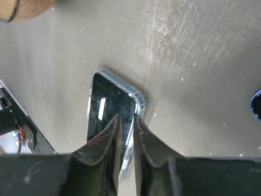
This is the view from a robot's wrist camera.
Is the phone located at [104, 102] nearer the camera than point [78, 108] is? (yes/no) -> yes
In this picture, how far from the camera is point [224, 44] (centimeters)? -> 12.4 centimeters
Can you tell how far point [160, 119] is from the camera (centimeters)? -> 18.1 centimeters
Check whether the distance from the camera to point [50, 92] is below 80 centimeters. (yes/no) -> yes
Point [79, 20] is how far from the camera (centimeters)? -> 21.7 centimeters
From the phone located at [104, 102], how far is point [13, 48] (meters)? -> 0.295 meters
